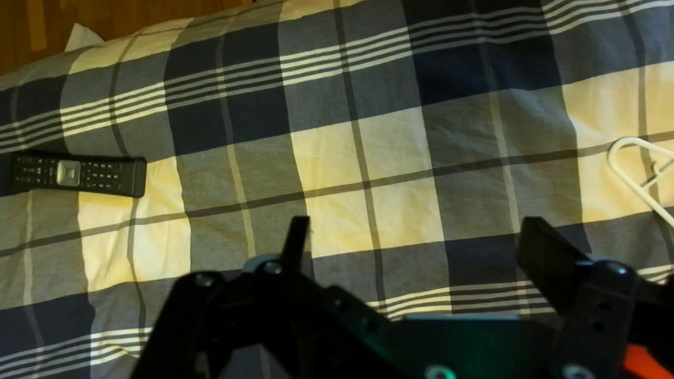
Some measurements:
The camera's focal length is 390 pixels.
depth at the black remote at (78, 173) (inches):
20.3
depth at the point at (625, 288) (inches):
4.2
depth at the point at (398, 95) (inches):
17.7
depth at the point at (337, 219) (inches):
18.3
depth at the point at (172, 91) (inches):
19.8
depth at the point at (220, 242) (inches):
19.2
the point at (72, 139) camera depth (inches):
20.8
line length the point at (625, 288) to the black remote at (78, 173) (inches):
23.3
